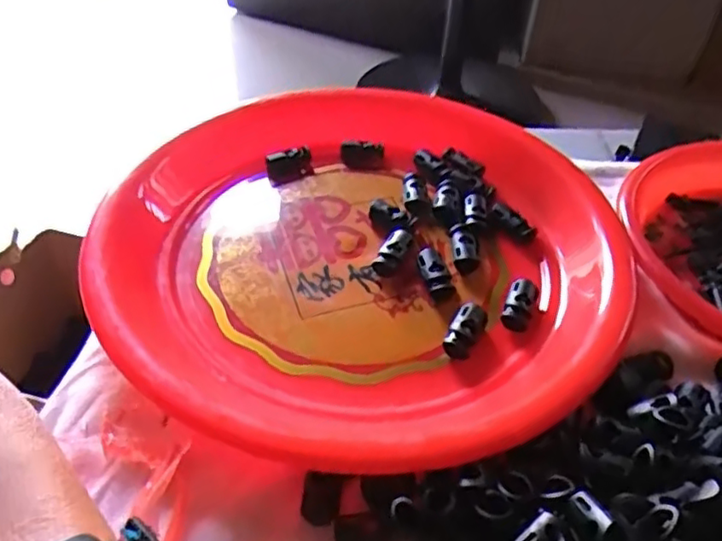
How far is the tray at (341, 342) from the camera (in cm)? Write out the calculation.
Opposite edges: (79, 283), (635, 283)
Physical size ≈ 28.2 cm
Apparent size = 635 − 79 = 556 px
Focal length ≈ 640 px
Depth = focal length × physical size / apparent size = 640 × 28.2 / 556 = 32.5 cm
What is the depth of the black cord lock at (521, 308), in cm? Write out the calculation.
Opposite edges: (527, 278), (511, 330)
Physical size ≈ 2.6 cm
Apparent size = √((527 − 511)² + (330 − 278)²) = 54 px
Depth = focal length × physical size / apparent size = 640 × 2.6 / 54 = 30.8 cm
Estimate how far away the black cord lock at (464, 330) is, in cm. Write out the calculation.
Opposite edges: (480, 305), (447, 355)
Physical size ≈ 2.8 cm
Apparent size = √((480 − 447)² + (355 − 305)²) = 60 px
Depth = focal length × physical size / apparent size = 640 × 2.8 / 60 = 29.9 cm
